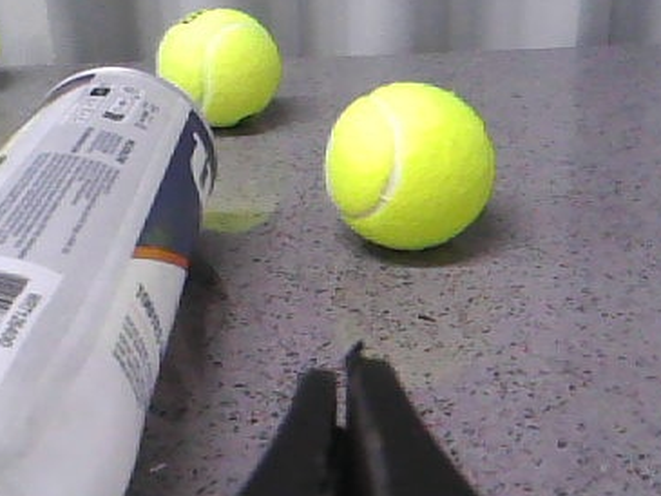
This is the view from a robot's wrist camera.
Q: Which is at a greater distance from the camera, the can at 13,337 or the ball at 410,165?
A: The ball.
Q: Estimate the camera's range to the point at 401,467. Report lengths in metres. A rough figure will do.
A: 0.09 metres.
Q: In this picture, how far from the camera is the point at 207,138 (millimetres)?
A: 348 millimetres.
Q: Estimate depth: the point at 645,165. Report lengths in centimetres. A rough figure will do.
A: 43 centimetres.
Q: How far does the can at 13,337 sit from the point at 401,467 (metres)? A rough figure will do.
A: 0.12 metres.
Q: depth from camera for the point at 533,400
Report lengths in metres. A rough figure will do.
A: 0.27 metres.
